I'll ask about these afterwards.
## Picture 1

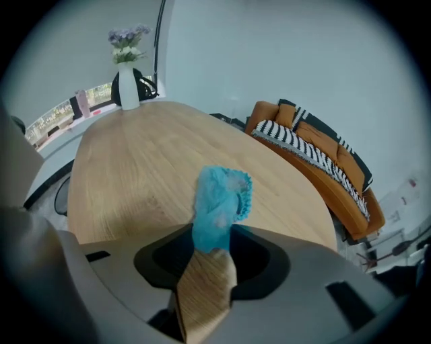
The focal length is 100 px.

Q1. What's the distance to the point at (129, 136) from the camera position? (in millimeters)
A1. 232

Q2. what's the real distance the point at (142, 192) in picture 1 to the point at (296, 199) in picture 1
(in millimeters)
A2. 306

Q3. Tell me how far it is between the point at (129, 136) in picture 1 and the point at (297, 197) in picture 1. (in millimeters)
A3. 467

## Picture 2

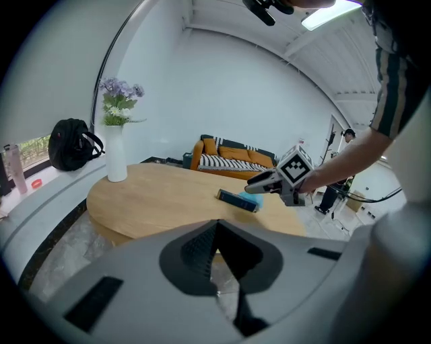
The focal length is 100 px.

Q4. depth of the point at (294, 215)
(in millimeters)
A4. 447

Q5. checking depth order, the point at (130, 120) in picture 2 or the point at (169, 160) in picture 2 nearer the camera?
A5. point at (130, 120) in picture 2

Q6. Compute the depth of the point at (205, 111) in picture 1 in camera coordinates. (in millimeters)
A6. 1387

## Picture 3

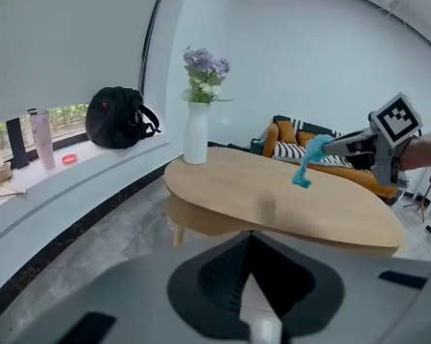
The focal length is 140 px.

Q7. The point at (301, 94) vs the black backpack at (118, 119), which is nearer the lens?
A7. black backpack at (118, 119)

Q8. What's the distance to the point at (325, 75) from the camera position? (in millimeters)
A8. 1235

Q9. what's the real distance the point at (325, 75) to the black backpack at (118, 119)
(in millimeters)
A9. 2139

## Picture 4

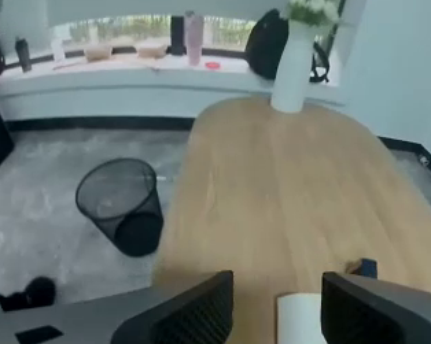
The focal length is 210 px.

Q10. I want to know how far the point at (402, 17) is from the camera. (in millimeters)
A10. 625

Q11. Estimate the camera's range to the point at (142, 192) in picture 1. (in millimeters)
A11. 144

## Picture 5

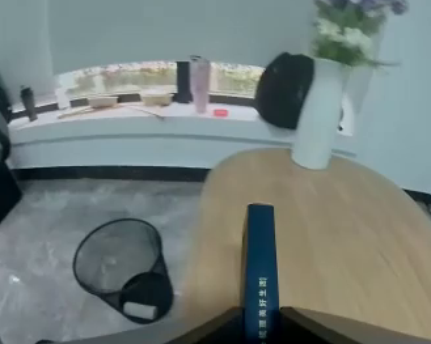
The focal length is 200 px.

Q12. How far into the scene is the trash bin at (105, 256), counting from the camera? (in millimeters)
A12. 754

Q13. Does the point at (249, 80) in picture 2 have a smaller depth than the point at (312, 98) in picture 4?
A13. no

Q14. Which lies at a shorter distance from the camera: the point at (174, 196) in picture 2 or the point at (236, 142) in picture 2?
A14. point at (174, 196) in picture 2

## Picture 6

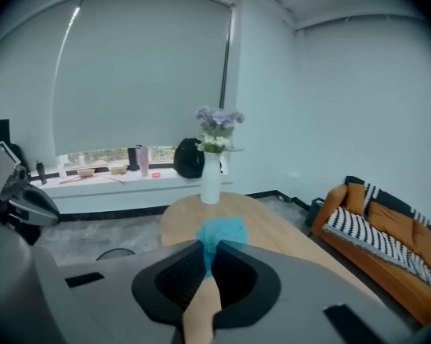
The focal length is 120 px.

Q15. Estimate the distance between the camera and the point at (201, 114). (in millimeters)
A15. 422

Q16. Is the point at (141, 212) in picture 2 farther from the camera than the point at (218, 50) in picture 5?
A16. no

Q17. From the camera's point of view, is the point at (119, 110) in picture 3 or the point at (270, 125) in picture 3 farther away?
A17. point at (270, 125) in picture 3

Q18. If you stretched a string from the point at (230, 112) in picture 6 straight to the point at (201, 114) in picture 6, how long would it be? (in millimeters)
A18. 108

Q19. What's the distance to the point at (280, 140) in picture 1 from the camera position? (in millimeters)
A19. 702

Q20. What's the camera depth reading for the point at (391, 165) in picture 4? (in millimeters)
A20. 375

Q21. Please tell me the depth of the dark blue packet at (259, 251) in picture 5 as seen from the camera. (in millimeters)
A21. 112

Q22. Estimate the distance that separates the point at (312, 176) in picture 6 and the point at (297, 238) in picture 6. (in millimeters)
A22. 1359

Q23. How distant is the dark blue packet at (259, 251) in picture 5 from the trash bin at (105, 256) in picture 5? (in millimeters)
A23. 859

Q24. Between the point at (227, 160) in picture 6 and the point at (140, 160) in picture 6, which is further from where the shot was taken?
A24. point at (227, 160) in picture 6

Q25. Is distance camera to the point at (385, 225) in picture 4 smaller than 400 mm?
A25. yes

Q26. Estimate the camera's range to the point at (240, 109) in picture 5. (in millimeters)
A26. 1136

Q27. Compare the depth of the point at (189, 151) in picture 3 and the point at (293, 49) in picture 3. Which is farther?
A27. point at (293, 49) in picture 3

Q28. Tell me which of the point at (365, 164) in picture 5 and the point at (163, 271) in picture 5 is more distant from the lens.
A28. point at (365, 164) in picture 5

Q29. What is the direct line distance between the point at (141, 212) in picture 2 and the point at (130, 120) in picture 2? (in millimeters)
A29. 365

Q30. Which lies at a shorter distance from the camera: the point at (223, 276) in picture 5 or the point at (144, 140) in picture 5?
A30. point at (223, 276) in picture 5

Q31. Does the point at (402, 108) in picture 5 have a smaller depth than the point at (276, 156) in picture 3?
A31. yes

